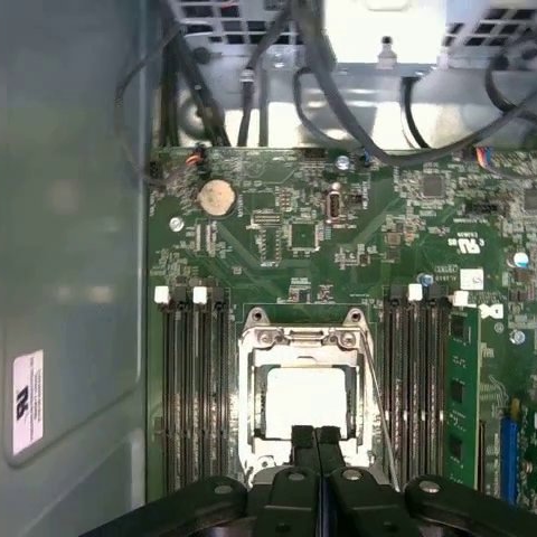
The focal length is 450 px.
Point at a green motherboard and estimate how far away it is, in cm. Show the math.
Location: (323, 282)
Edge pixels: (397, 480), (401, 169)
Size in the image = √((401 - 397)² + (480 - 169)²) = 311 px
Actual size ≈ 17.6 cm
Depth = focal length × actual size / size in the image = 450 × 17.6 / 311 = 25.5 cm
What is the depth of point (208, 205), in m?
0.25
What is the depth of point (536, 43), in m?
0.25
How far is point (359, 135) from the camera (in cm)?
21.4
